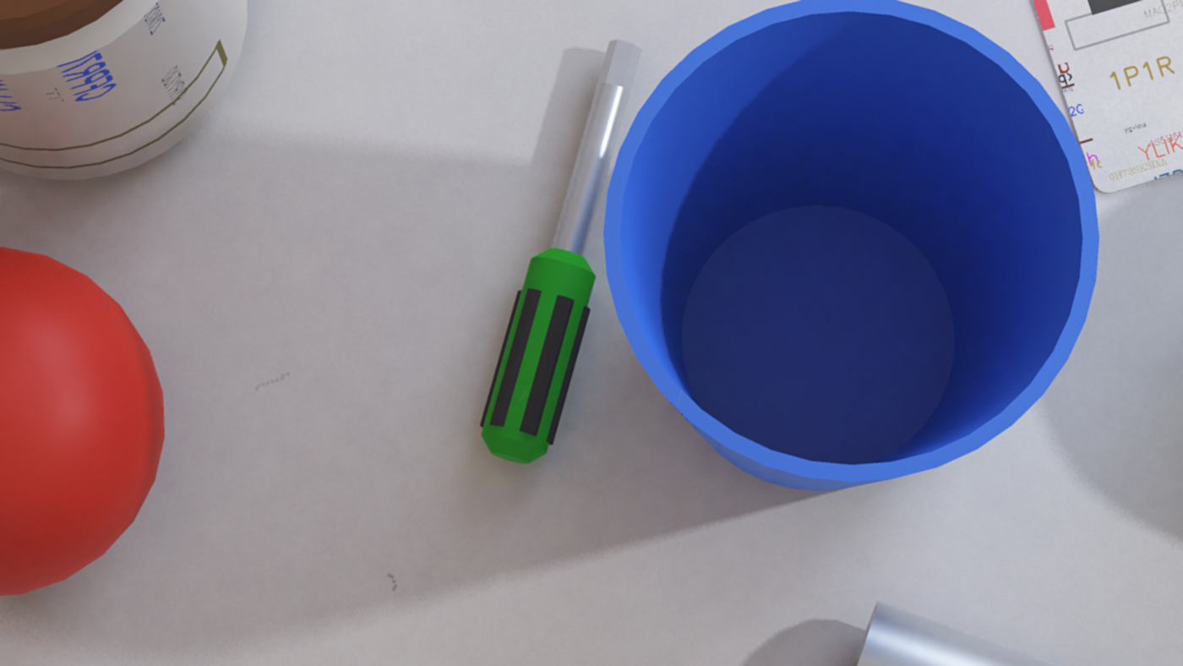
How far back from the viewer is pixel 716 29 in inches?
32.37

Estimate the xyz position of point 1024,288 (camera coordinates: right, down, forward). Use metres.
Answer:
(0.083, -0.008, 0.745)

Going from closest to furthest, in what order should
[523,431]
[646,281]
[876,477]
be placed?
1. [876,477]
2. [646,281]
3. [523,431]

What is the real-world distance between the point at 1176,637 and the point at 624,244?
16.7 cm

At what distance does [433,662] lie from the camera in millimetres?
799

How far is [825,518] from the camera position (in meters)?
0.804

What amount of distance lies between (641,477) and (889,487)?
51 millimetres

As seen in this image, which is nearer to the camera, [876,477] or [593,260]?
[876,477]

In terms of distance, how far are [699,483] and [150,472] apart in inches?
4.54

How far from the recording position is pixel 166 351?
0.810 m

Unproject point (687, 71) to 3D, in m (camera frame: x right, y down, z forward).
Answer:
(0.017, -0.047, 0.706)

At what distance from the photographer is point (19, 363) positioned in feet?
2.449

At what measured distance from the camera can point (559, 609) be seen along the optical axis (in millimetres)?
801

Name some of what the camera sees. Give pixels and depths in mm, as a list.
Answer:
- cup [850, 241]: 810 mm

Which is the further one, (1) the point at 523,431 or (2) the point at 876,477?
(1) the point at 523,431

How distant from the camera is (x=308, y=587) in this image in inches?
31.56

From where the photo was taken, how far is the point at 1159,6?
2.697 feet

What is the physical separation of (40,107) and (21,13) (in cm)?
4.8
